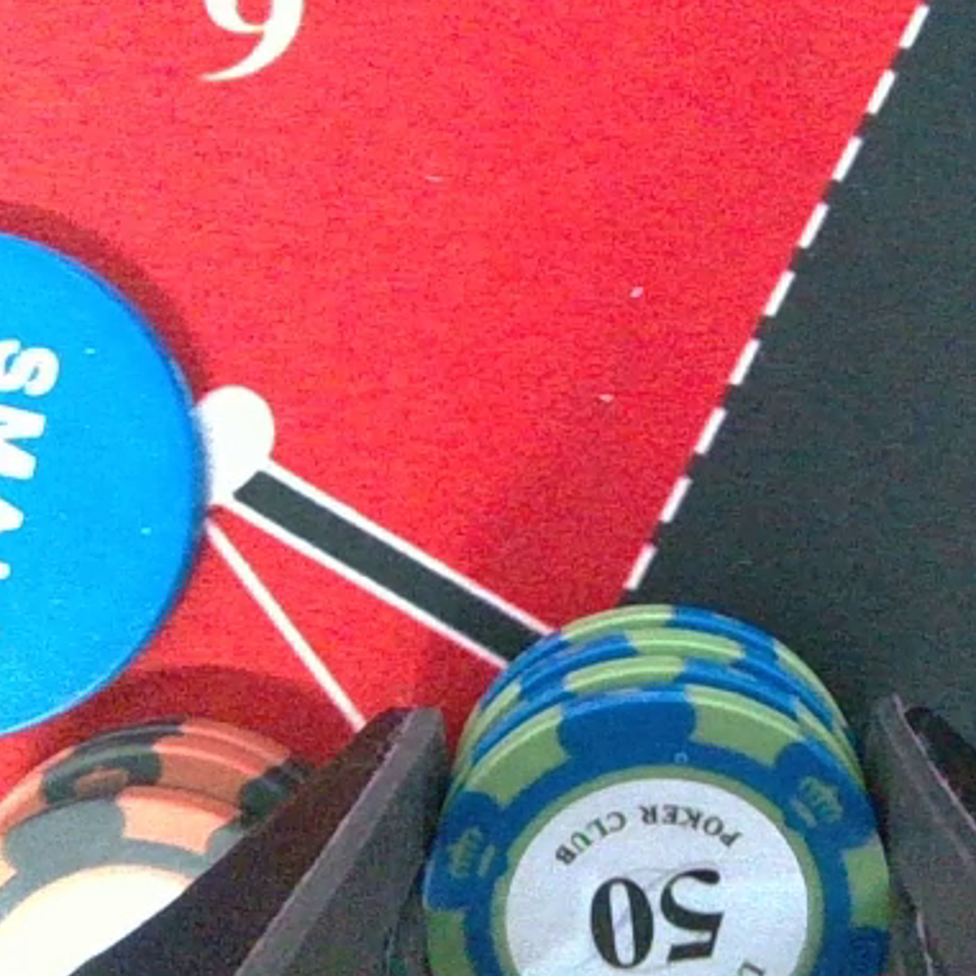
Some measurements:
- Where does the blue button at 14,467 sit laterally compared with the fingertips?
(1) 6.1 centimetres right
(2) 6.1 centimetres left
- 2
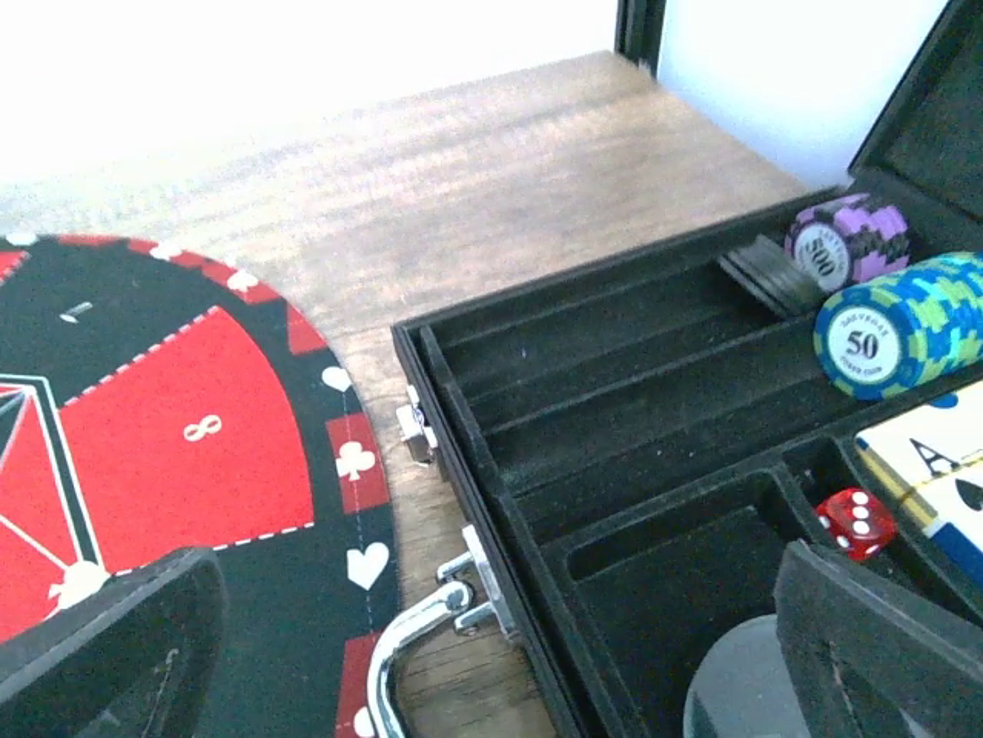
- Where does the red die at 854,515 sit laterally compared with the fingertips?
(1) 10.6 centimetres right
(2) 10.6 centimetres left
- 1
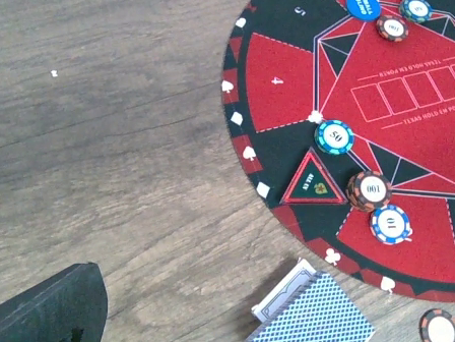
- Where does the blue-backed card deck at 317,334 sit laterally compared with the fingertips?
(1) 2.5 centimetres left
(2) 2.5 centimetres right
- 2
